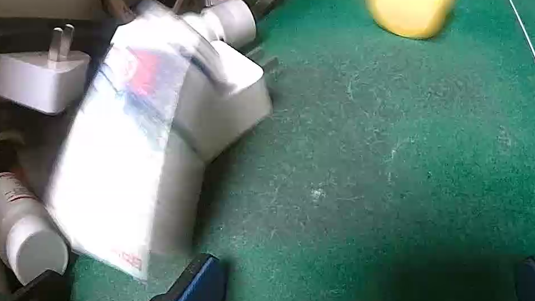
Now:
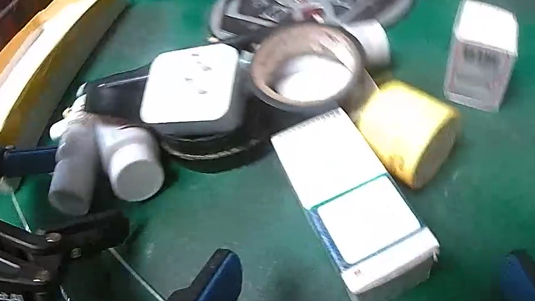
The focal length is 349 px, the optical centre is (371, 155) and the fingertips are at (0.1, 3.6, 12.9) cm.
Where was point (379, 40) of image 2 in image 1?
[244, 17]
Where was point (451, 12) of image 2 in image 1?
out of view
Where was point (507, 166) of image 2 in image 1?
[448, 124]
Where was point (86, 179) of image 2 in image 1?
out of view
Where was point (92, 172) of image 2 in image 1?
out of view
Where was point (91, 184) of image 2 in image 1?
[1, 276]
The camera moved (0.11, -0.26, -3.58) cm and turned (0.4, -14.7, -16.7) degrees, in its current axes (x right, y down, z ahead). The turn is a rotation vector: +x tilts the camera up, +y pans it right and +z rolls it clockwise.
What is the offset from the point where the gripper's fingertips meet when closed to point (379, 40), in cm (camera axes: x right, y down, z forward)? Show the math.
Same point in image 1: (244, 17)
Lens distortion: too large to triangulate
Depth ≈ 19.5 cm
Right of the camera ≈ 0.5 cm
Down from the camera ≈ -6.7 cm
From the fingertips = (right, down, depth) - fingertips = (0.5, -6.7, 19.5) - (0.1, 3.6, 12.9) = (0.4, -10.3, 6.6) cm
Between the fingers? no
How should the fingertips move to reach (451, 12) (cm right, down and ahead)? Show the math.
Same point in image 1: out of view, so can't triangulate
Depth ≈ 26.4 cm
Right of the camera ≈ 6.6 cm
Down from the camera ≈ -11.8 cm
From the fingertips = (right, down, depth) - fingertips = (6.6, -11.8, 26.4) - (0.1, 3.6, 12.9) = (6.5, -15.4, 13.5) cm
Between the fingers? no
